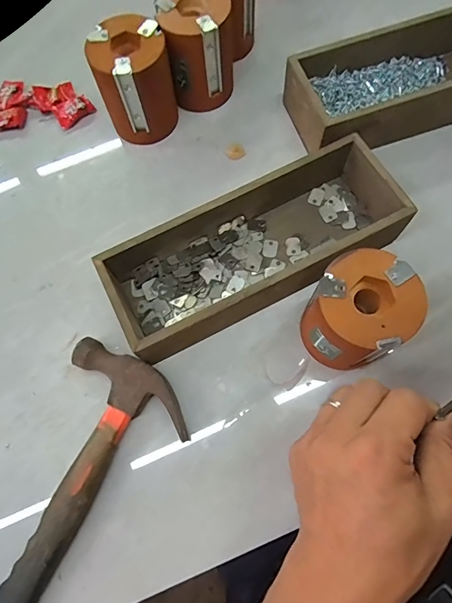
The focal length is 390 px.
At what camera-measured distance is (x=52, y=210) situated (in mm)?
447

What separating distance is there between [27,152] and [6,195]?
6.2 centimetres

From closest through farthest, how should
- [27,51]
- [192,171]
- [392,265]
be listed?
1. [392,265]
2. [192,171]
3. [27,51]

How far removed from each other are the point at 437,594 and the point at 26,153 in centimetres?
55.8

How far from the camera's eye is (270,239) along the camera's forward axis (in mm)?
415

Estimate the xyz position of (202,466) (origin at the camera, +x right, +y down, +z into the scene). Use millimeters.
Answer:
(-21, 146, 349)

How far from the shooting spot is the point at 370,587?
0.622 feet

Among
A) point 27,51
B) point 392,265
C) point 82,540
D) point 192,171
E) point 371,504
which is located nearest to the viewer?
point 371,504

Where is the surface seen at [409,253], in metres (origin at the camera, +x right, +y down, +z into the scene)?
(0.193, -0.050, 0.415)

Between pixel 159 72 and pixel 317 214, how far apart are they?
21.7 centimetres

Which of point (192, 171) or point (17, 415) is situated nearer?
point (17, 415)

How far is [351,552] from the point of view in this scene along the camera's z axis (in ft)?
0.641

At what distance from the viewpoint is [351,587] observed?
0.193 meters

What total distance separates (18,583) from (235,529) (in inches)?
7.09

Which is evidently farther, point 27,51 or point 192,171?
point 27,51

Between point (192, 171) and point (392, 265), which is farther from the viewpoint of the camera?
point (192, 171)

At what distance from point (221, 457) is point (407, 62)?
0.485m

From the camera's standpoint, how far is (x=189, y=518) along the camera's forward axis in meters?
0.337

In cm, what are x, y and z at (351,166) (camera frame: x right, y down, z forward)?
(13.0, -13.9, 40.8)

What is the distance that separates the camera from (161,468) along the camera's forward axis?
345 mm

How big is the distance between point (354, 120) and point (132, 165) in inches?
9.84

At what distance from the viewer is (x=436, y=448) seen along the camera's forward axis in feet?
0.735

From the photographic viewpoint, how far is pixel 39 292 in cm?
41.6
